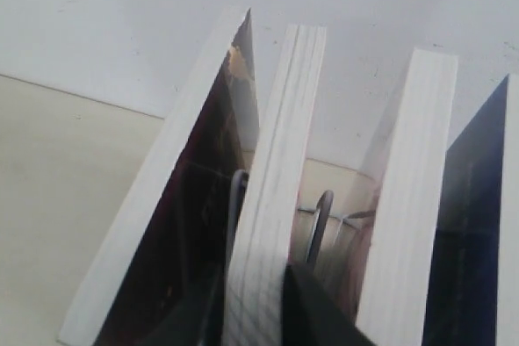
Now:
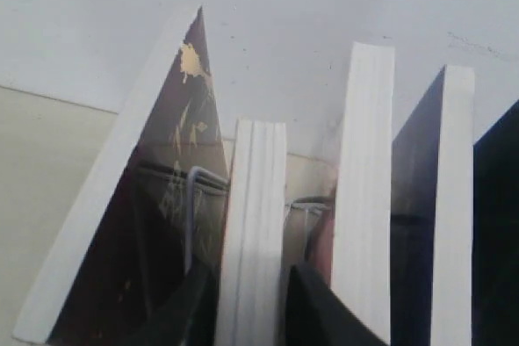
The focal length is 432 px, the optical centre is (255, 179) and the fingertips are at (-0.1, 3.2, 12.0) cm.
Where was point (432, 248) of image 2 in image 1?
[496, 264]
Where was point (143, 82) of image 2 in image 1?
[191, 85]
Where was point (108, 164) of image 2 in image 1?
[154, 168]
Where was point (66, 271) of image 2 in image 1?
[112, 276]
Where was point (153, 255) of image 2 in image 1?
[192, 262]
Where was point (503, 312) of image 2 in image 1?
out of view
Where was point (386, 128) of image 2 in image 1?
[442, 137]
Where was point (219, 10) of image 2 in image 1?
[266, 12]
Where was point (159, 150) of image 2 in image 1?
[204, 154]
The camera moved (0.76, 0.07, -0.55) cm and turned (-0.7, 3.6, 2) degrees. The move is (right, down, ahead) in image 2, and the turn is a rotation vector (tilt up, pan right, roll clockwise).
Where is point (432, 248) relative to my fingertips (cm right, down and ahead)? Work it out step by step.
In image 1: (496, 264)
Lens distortion: small
With the camera's turn undone = (496, 264) rotated by (0.7, -3.6, -2) degrees = (464, 248)
Parallax in x = 464 - 432 = 32 px
Pixels from centre = 464 - 255 = 209 px
Depth = (focal length * move right - pixels from centre * move ahead) / parallax = (432 * 0.76 - 209 * (-0.55)) / 32 = (328.32 - (-114.95)) / 32 = 443.27 / 32 = 13.9 cm
Right of the camera = (x - centre x) * depth / focal length = (432 - 255) * 13.9 / 432 = 5.7 cm
Down from the camera = (y - centre y) * depth / focal length = (248 - 179) * 13.9 / 432 = 2.2 cm
From the fingertips = (right, down, depth) - fingertips = (5.7, 2.2, 13.9) - (-0.1, 3.2, 12.0) = (5.8, -1.0, 1.9) cm
Between the fingers? no
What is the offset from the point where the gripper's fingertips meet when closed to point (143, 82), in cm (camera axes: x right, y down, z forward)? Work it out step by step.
In image 1: (191, 85)
Lens distortion: small
With the camera's turn undone = (191, 85) rotated by (0.7, -3.6, -2) degrees = (159, 81)
Parallax in x = 159 - 143 = 16 px
Pixels from centre = 159 - 255 = -96 px
Depth = (focal length * move right - pixels from centre * move ahead) / parallax = (432 * 0.76 - (-96) * (-0.55)) / 16 = (328.32 - 52.8) / 16 = 275.52 / 16 = 17.2 cm
Right of the camera = (x - centre x) * depth / focal length = (143 - 255) * 17.2 / 432 = -4.5 cm
Down from the camera = (y - centre y) * depth / focal length = (82 - 179) * 17.2 / 432 = -3.9 cm
From the fingertips = (right, down, depth) - fingertips = (-4.5, -3.9, 17.2) - (-0.1, 3.2, 12.0) = (-4.4, -7.1, 5.2) cm
Between the fingers? no
